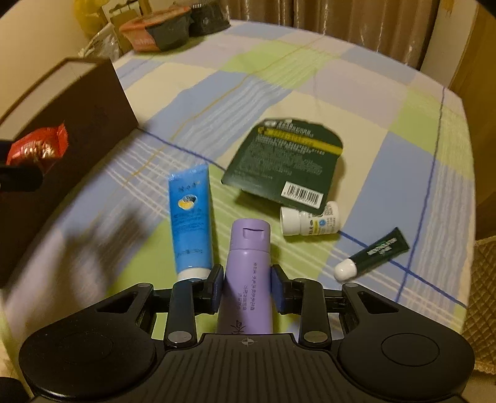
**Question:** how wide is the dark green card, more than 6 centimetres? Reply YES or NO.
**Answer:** YES.

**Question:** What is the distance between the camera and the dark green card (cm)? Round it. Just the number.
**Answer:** 20

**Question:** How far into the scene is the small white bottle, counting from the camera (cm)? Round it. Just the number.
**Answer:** 18

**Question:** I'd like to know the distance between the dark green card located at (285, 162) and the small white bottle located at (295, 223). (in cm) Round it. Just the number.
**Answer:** 6

